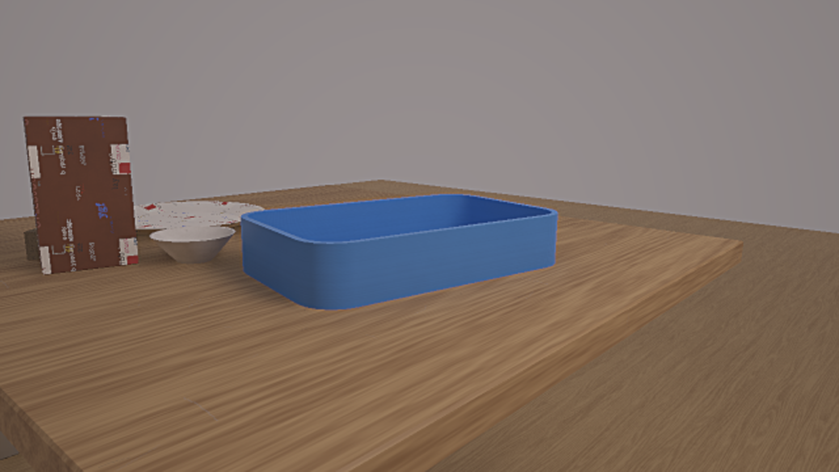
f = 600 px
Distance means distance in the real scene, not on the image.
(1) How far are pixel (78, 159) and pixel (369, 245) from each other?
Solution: 12.2 in
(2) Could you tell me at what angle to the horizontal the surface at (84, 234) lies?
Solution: 90°
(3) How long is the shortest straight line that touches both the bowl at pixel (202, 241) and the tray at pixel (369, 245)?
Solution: 0.9 in
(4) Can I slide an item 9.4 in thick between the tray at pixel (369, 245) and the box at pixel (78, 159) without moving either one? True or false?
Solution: false
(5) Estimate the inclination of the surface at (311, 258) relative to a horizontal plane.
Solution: 90°
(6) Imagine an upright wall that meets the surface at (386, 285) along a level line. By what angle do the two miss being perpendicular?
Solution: 90°
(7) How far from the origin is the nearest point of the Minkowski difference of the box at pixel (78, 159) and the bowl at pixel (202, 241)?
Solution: 0.5 in
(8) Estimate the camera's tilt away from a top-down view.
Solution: 78°
